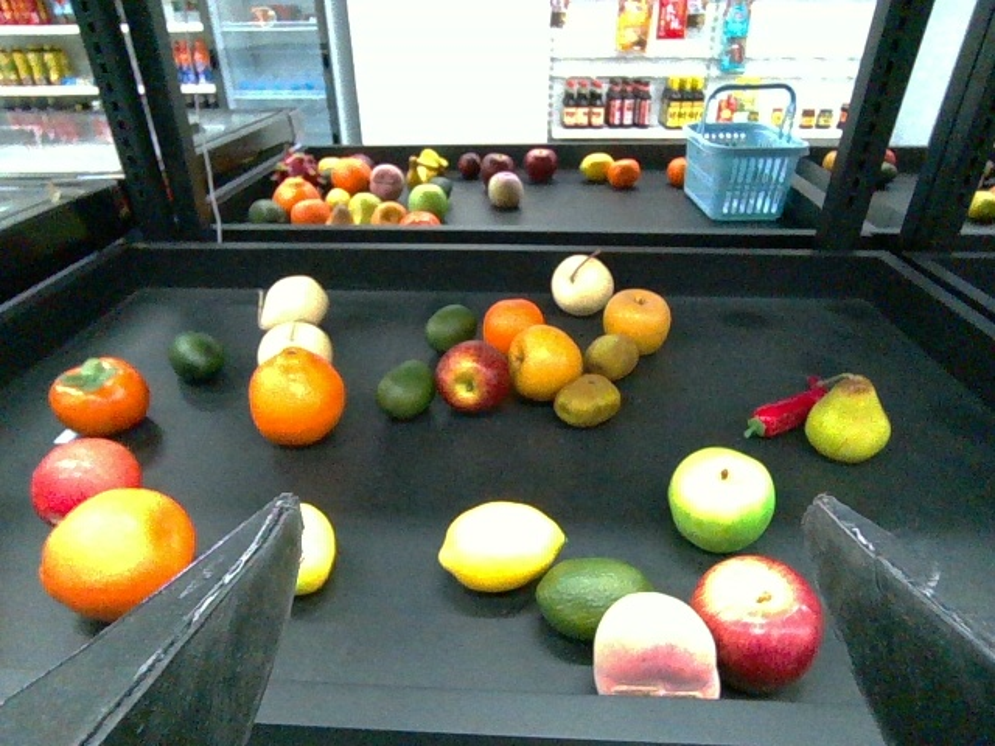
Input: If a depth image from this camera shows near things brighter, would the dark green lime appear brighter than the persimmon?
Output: Yes
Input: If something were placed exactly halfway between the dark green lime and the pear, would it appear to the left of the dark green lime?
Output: No
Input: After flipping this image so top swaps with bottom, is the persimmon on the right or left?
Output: Left
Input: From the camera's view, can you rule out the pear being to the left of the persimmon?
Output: Yes
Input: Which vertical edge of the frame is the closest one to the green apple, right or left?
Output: Right
